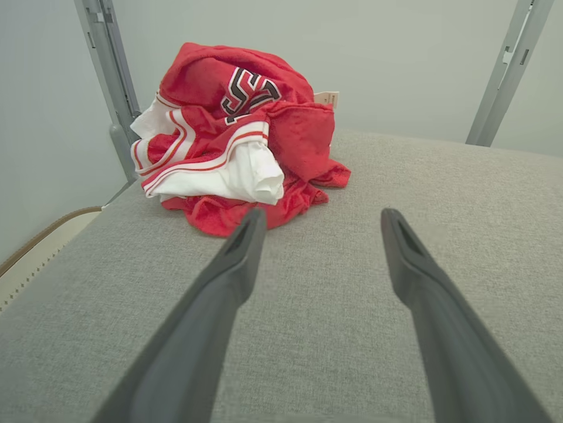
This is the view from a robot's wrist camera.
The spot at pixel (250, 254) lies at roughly 8.6 cm from the camera.
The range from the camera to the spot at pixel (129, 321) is 23.1 cm.
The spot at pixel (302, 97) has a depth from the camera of 29.9 cm.
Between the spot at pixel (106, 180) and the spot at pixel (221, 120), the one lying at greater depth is the spot at pixel (106, 180).
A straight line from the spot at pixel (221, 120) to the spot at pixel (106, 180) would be 63.3 cm long.
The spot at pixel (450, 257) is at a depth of 25.3 cm.
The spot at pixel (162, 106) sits 31.5 cm from the camera.
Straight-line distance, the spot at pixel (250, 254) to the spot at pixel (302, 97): 25.3 cm.
